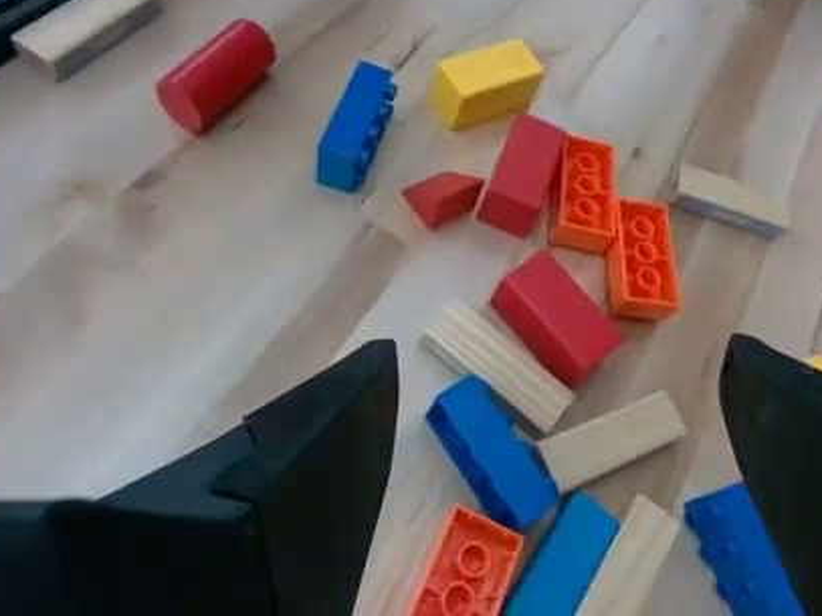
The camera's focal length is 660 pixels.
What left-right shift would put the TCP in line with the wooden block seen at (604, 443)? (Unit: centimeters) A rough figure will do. right 4
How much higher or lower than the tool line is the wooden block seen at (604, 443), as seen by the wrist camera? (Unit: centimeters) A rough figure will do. down 13
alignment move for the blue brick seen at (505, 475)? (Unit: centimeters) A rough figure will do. left 1, down 12
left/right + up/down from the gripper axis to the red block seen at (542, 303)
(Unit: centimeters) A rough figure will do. right 1, down 7
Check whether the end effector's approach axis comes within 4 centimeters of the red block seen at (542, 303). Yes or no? no
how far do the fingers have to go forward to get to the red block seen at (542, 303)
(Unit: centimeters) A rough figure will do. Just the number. 19
